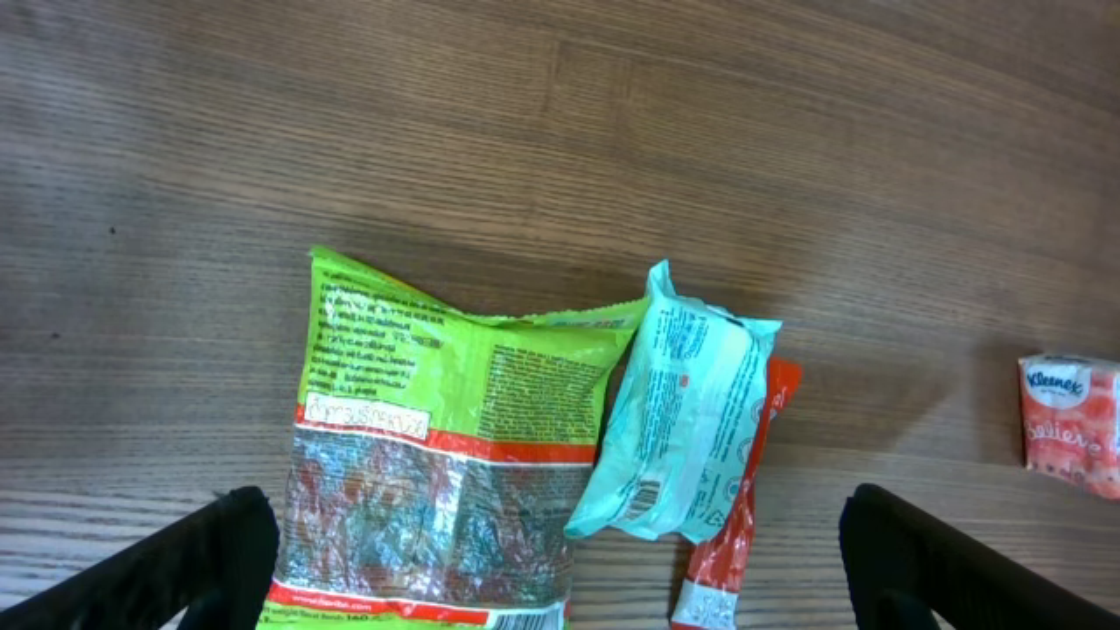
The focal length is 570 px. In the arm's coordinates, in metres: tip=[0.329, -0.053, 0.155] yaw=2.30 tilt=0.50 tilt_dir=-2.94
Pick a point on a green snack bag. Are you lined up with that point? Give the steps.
Green snack bag: at (448, 410)
Going straight down, the gripper lands at: (468, 387)
Gap right in the picture ≈ -0.008 m
Gap up in the picture ≈ -0.009 m
Picture right, in the arm's axes = (cos(yaw), sin(yaw)) = (cos(2.30), sin(2.30)) = (-0.666, 0.746)
Picture up, in the arm's axes = (-sin(yaw), cos(yaw)) = (-0.746, -0.666)
Move = gap right · picture right + gap up · picture up = -0.008 · (-0.666, 0.746) + (-0.009) · (-0.746, -0.666) = (0.012, 0.000) m
Target = tip + move = (0.329, -0.053) + (0.012, 0.000) = (0.341, -0.053) m
Length of the move = √(0.012² + 0.000²) = 0.012 m
Lined up (within 0.02 m)? 0.012 < 0.02, so yes
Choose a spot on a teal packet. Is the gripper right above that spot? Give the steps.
Teal packet: at (662, 489)
Going straight down, the gripper lands at: (468, 387)
Gap right in the picture ≈ 0.084 m
Gap up in the picture ≈ -0.046 m
Picture right, in the arm's axes = (cos(yaw), sin(yaw)) = (cos(2.30), sin(2.30)) = (-0.666, 0.746)
Picture up, in the arm's axes = (-sin(yaw), cos(yaw)) = (-0.746, -0.666)
Move = gap right · picture right + gap up · picture up = 0.084 · (-0.666, 0.746) + (-0.046) · (-0.746, -0.666) = (-0.022, 0.093) m
Target = tip + move = (0.329, -0.053) + (-0.022, 0.093) = (0.307, 0.040) m
Length of the move = √((-0.022)² + 0.093²) = 0.096 m
Lined up (within 0.02 m)? 0.096 ≥ 0.02, so no
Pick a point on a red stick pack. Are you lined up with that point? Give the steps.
Red stick pack: at (718, 567)
Going straight down, the gripper lands at: (468, 387)
Gap right in the picture ≈ 0.127 m
Gap up in the picture ≈ -0.097 m
Picture right, in the arm's axes = (cos(yaw), sin(yaw)) = (cos(2.30), sin(2.30)) = (-0.666, 0.746)
Picture up, in the arm's axes = (-sin(yaw), cos(yaw)) = (-0.746, -0.666)
Move = gap right · picture right + gap up · picture up = 0.127 · (-0.666, 0.746) + (-0.097) · (-0.746, -0.666) = (-0.012, 0.159) m
Target = tip + move = (0.329, -0.053) + (-0.012, 0.159) = (0.317, 0.106) m
Length of the move = √((-0.012)² + 0.159²) = 0.159 m
Lined up (within 0.02 m)? 0.159 ≥ 0.02, so no
